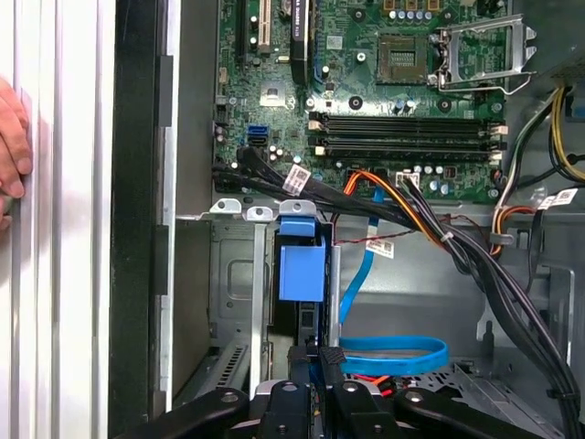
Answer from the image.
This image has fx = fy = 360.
what depth is the drive cage at <233, 273> at
In centimeters, please. Return JSON.
Answer:
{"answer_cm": 32.9}
From where this photo was taken, how far away is the spot at pixel <455, 347> (centimeters)? Return JSON.
Answer:
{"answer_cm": 32.7}
Which is the closer of the two, the disk at <302, 270> or the spot at pixel <338, 44>? Return JSON.
Answer:
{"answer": "disk at <302, 270>"}
Depth reading at the spot at pixel <47, 400> (centimeters)? Return JSON.
Answer:
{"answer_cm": 34.5}
Out of the spot at pixel <526, 395> and the spot at pixel <60, 350>, which is closer in? Return JSON.
Answer:
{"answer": "spot at pixel <526, 395>"}
